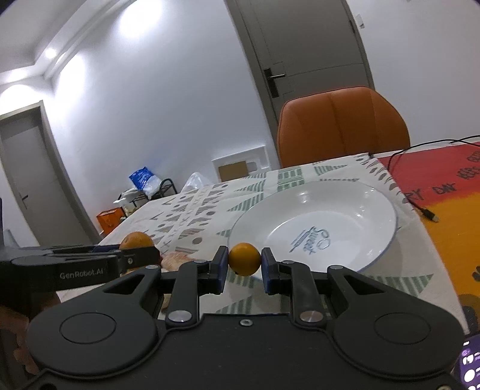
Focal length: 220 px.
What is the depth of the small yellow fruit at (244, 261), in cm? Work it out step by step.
Actual size: about 2.0 cm
Opposite edges: (244, 242), (244, 276)
Size in pixels = 276 - 242 = 34 px
Distance from the camera = focal length * actual size / size in pixels = 220 * 2.0 / 34 = 12.9 cm
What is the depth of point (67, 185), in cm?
208.7
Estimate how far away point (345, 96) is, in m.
0.705
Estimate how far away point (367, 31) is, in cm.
102.8
